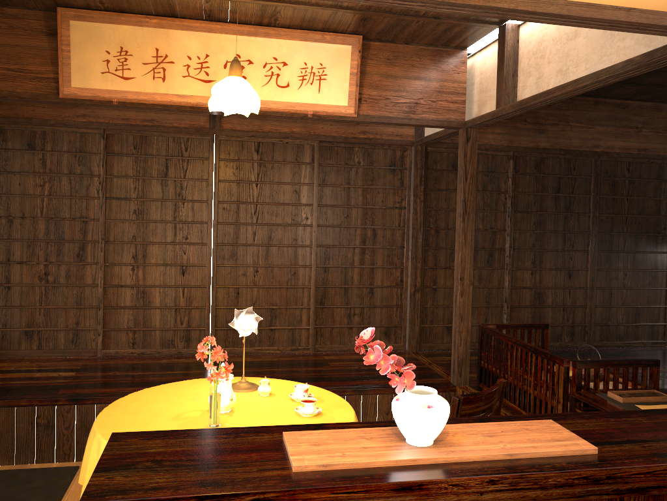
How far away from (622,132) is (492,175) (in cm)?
150

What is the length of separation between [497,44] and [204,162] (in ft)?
8.77

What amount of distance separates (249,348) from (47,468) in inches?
76.0

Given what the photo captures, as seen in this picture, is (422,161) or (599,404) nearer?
(599,404)

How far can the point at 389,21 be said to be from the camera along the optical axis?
387cm

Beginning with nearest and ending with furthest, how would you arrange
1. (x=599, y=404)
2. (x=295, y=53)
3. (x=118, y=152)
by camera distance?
(x=599, y=404) → (x=295, y=53) → (x=118, y=152)

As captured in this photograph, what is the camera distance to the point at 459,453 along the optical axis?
5.92 feet

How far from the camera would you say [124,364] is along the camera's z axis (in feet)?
15.9

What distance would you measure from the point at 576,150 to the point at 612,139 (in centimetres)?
45

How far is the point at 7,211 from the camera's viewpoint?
4.95 metres

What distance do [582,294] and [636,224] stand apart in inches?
38.0

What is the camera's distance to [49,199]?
5014mm

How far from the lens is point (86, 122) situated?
16.4 ft

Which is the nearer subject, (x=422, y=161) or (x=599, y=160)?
(x=422, y=161)

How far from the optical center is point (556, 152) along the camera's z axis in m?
5.88

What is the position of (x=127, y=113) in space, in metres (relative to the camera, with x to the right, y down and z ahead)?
(-1.80, -1.05, 5.06)

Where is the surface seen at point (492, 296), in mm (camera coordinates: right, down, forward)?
(1619, 637, 5869)

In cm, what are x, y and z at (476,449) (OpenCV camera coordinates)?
(46, 68, 184)

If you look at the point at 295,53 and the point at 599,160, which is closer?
the point at 295,53

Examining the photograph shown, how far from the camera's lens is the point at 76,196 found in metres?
5.06

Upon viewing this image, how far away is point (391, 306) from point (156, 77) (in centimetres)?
303

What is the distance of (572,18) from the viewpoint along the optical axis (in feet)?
6.76

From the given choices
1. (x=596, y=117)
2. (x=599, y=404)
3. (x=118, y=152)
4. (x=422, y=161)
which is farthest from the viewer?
(x=596, y=117)
